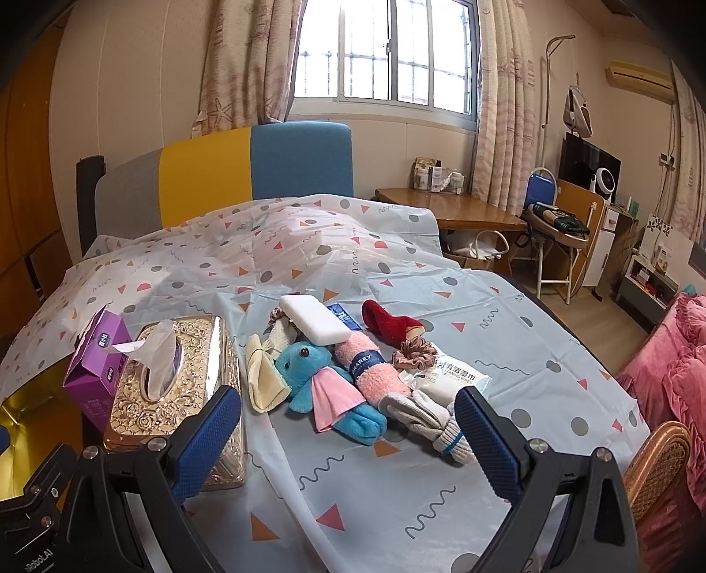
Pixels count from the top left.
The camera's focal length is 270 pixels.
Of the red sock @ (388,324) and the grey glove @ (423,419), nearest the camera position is the grey glove.
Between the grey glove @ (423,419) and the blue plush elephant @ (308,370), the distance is 5.3 in.
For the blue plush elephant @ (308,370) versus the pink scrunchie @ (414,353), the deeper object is the pink scrunchie.
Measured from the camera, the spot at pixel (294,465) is 9.5 in away.
